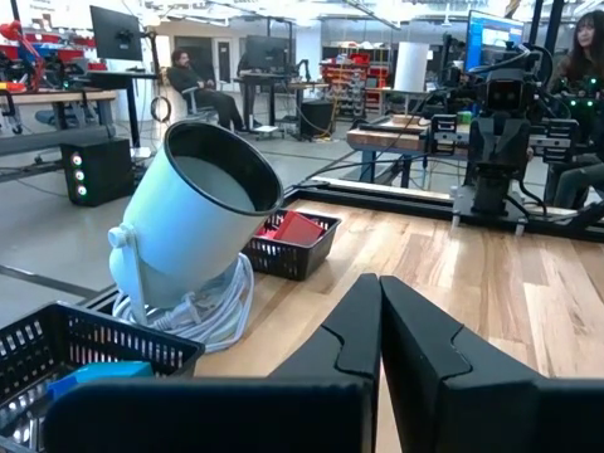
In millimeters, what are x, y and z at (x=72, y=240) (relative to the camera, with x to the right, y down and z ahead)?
(-1244, 80, 2343)

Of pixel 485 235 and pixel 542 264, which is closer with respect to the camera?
pixel 542 264

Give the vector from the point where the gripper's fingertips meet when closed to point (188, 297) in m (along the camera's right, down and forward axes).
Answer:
(-0.120, 0.043, 0.263)

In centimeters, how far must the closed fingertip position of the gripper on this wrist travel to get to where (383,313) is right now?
2.1

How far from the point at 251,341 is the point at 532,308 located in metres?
0.271

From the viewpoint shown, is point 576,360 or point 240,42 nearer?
point 576,360

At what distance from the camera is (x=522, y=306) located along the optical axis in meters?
0.383

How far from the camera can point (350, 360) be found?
2.47 inches

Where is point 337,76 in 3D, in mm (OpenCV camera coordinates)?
(359, -1471, 3979)

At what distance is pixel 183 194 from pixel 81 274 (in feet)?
6.270

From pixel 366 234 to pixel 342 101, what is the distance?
372.5 cm

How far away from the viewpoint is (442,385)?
0.190 feet

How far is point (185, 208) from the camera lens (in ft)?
1.061

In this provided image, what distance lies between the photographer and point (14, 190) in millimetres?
3189

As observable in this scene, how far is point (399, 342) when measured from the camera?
0.261 feet

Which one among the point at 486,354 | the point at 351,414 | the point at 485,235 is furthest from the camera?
the point at 485,235

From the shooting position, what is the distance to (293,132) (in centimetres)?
413.4

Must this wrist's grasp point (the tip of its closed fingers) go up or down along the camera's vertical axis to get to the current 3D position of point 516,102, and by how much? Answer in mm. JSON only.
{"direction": "up", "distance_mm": 176}

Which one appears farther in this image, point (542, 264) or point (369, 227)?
point (369, 227)

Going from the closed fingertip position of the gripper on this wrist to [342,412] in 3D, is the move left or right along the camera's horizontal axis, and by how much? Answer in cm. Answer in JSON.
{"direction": "left", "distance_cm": 1.7}

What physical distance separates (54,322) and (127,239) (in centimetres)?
9.0

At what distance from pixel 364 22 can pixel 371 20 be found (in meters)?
0.074

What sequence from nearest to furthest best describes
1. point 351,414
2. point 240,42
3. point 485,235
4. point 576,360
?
point 351,414 → point 576,360 → point 485,235 → point 240,42

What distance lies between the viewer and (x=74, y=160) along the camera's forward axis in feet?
9.273

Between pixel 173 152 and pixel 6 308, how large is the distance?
1.783 metres

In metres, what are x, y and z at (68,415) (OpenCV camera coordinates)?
(-0.021, 0.017, 0.038)

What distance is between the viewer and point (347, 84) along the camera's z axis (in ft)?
13.018
